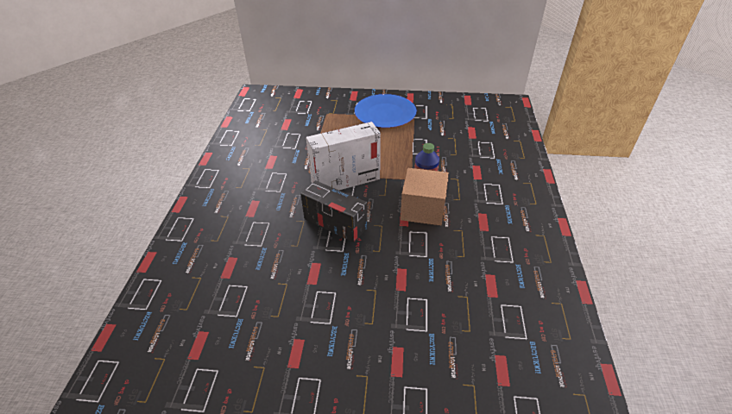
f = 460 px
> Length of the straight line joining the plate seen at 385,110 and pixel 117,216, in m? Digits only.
1.43
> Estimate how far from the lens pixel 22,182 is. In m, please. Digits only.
2.39
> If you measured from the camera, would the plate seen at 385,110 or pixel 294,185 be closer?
pixel 294,185
